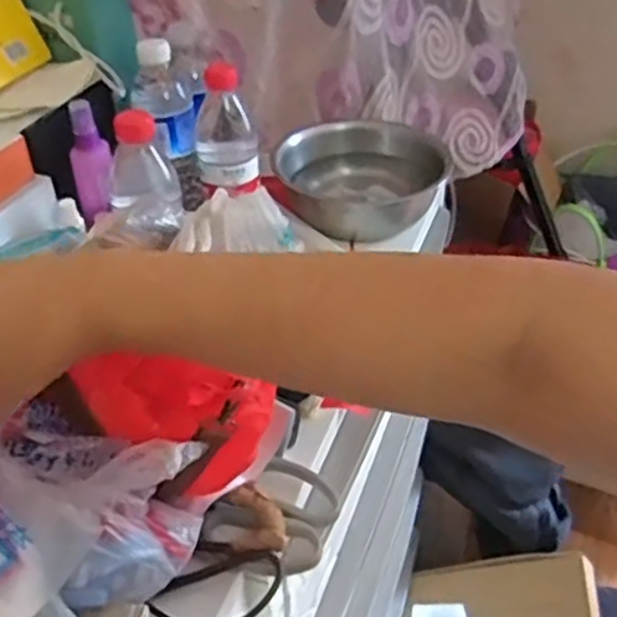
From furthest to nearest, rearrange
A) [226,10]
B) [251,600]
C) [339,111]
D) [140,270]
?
[339,111]
[226,10]
[251,600]
[140,270]

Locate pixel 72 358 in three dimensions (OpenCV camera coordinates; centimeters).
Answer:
(-11.7, 2.4, 37.4)

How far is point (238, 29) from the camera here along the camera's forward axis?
2.558 ft

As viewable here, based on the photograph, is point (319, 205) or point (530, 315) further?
point (319, 205)

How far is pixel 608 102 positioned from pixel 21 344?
5.391 ft

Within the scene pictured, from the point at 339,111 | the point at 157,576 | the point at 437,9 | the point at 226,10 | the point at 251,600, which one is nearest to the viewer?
the point at 157,576

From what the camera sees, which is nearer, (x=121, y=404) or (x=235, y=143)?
(x=121, y=404)

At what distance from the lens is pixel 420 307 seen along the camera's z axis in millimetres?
339

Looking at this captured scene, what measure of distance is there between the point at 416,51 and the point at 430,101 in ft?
0.24

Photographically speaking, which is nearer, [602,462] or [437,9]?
[602,462]

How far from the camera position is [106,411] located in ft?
1.61

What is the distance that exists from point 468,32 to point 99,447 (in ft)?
3.25

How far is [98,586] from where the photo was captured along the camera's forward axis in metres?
0.44

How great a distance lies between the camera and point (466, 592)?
1205 mm

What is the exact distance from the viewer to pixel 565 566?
117.3cm

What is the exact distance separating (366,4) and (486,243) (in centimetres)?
100.7

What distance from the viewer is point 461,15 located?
1.20 meters

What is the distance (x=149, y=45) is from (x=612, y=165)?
138.1 cm

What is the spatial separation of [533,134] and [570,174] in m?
0.15

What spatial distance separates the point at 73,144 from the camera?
26.31 inches

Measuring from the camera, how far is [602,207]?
1.81m

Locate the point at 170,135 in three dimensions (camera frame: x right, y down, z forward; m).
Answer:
(-0.140, -0.177, 0.755)

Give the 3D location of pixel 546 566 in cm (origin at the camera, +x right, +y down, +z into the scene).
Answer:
(38.3, 41.3, 118.5)
